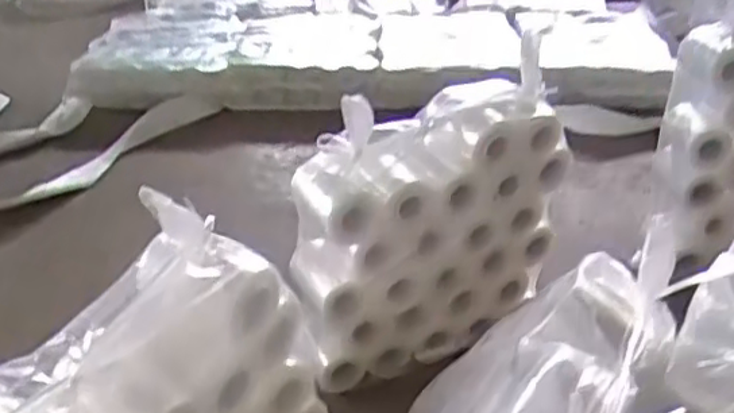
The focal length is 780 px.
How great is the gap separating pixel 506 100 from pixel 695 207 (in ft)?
1.549

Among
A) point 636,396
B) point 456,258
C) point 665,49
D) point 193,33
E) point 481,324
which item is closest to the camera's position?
point 636,396

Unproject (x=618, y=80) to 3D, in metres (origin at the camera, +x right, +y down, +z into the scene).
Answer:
(0.565, -0.283, 1.760)

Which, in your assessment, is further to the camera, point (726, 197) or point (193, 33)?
point (193, 33)

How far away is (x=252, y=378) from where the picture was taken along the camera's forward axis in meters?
0.696

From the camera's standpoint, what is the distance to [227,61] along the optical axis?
1992 millimetres

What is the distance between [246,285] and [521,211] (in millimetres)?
528

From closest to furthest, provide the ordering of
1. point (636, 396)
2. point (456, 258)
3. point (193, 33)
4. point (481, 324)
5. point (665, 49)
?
1. point (636, 396)
2. point (456, 258)
3. point (481, 324)
4. point (193, 33)
5. point (665, 49)

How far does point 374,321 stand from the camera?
3.523ft

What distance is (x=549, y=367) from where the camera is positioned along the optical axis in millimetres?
598

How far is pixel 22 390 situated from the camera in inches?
22.23

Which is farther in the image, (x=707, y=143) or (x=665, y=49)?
(x=665, y=49)

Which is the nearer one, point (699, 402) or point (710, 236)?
point (699, 402)

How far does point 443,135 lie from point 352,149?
114mm

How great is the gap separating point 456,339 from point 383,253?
0.240 metres

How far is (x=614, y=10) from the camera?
6.691 feet

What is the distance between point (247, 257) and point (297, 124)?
4.060 feet

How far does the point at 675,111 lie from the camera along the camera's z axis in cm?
124.0

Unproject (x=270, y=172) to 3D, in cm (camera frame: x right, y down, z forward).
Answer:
(-21.5, -7.7, 174.5)

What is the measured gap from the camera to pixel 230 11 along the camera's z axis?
2236 mm

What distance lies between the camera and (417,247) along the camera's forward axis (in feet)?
3.311

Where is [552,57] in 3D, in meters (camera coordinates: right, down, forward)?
(0.422, -0.339, 1.781)

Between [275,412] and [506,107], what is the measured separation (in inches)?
18.50
